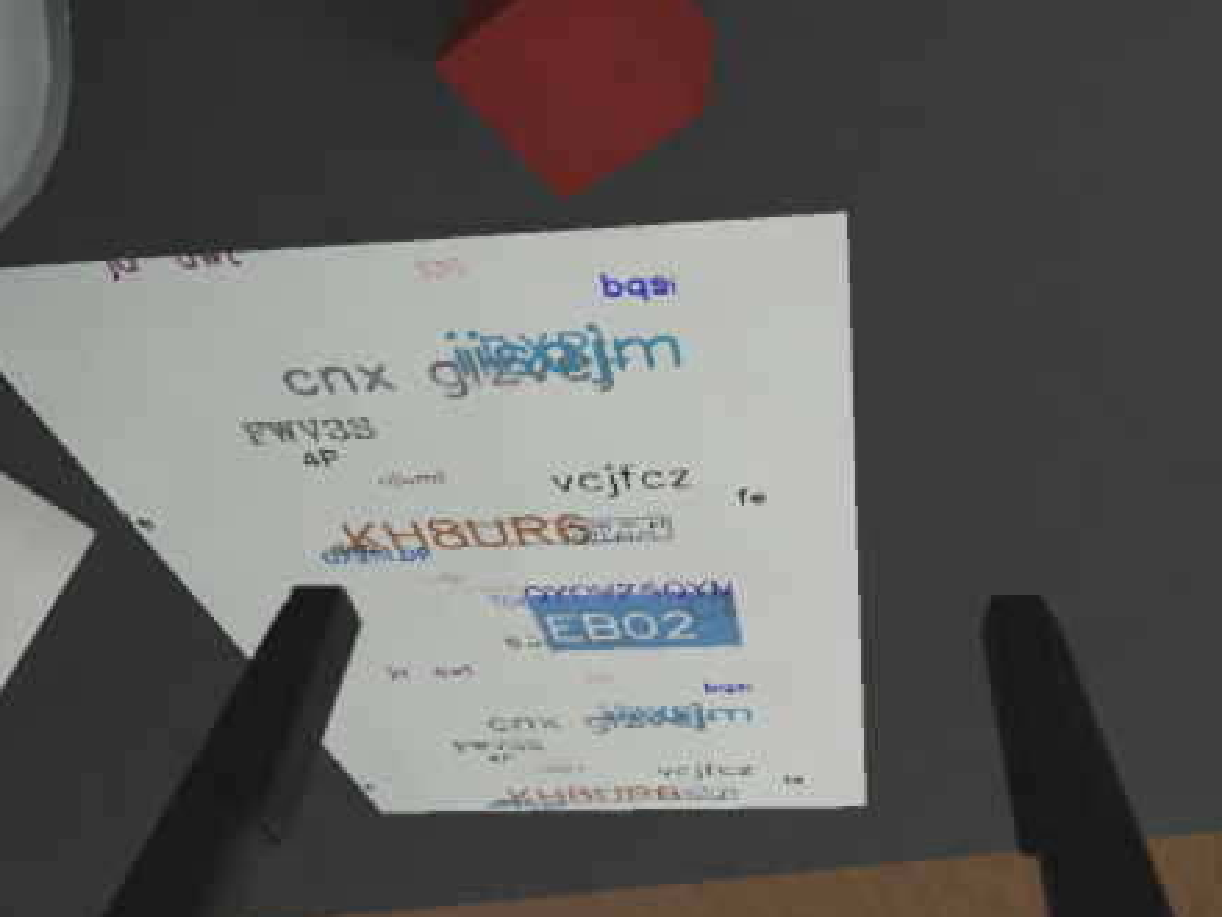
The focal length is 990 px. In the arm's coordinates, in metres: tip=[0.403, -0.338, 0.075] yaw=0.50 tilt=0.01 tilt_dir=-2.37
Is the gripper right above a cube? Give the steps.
Cube: at (581, 45)
Spot straight below the gripper: (717, 105)
Gap right in the picture ≈ -0.019 m
Gap up in the picture ≈ 0.026 m
Picture right, in the arm's axes = (cos(yaw), sin(yaw)) = (cos(0.50), sin(0.50)) = (0.878, 0.479)
Picture up, in the arm's axes = (-sin(yaw), cos(yaw)) = (-0.479, 0.878)
Move = gap right × picture right + gap up × picture up = -0.019 × (0.878, 0.479) + 0.026 × (-0.479, 0.878) = (-0.029, 0.014) m
Target = tip + move = (0.403, -0.338) + (-0.029, 0.014) = (0.374, -0.324) m
Length of the move = √((-0.029)² + 0.014²) = 0.032 m
Lined up (within 0.02 m)? 0.032 ≥ 0.02, so no
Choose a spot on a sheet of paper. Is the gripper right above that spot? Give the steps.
Sheet of paper: at (498, 490)
Spot straight below the gripper: (717, 105)
Gap right in the picture ≈ -0.064 m
Gap up in the picture ≈ -0.117 m
Picture right, in the arm's axes = (cos(yaw), sin(yaw)) = (cos(0.50), sin(0.50)) = (0.878, 0.479)
Picture up, in the arm's axes = (-sin(yaw), cos(yaw)) = (-0.479, 0.878)
Move = gap right × picture right + gap up × picture up = -0.064 × (0.878, 0.479) + (-0.117) × (-0.479, 0.878) = (0.000, -0.133) m
Target = tip + move = (0.403, -0.338) + (0.000, -0.133) = (0.403, -0.471) m
Length of the move = √(0.000² + (-0.133)²) = 0.133 m
Lined up (within 0.02 m)? 0.133 ≥ 0.02, so no
